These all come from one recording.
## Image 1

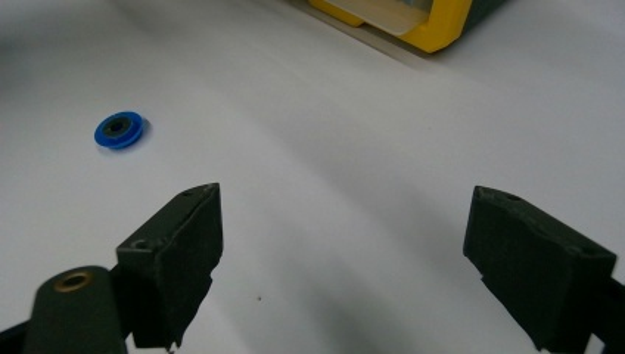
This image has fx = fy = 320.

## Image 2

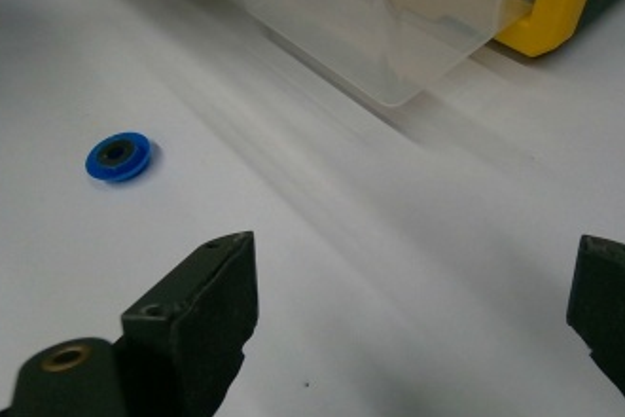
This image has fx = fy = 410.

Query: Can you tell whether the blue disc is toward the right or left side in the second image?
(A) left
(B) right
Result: (A) left
